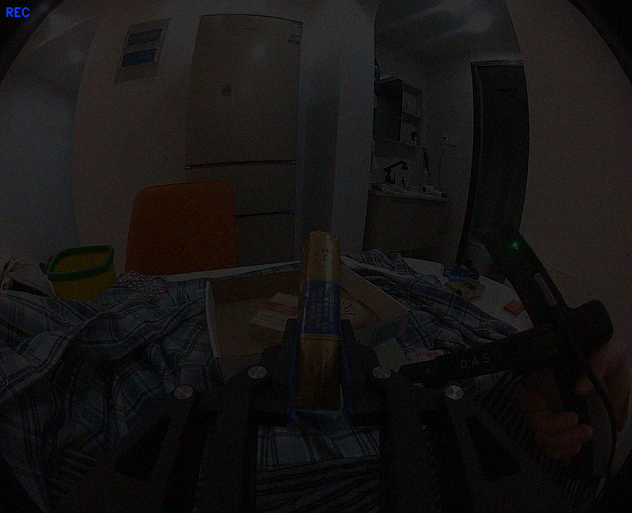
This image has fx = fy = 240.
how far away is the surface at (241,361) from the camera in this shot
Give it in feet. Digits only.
0.7
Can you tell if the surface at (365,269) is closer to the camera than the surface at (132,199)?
Yes.
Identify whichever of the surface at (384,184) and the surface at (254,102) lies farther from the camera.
surface at (384,184)
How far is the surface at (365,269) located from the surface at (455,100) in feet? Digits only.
7.0
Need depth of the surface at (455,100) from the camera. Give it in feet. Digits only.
5.0
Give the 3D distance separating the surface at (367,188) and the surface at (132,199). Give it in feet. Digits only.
5.0
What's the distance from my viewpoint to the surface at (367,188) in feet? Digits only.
4.6
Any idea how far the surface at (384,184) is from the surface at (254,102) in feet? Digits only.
2.9
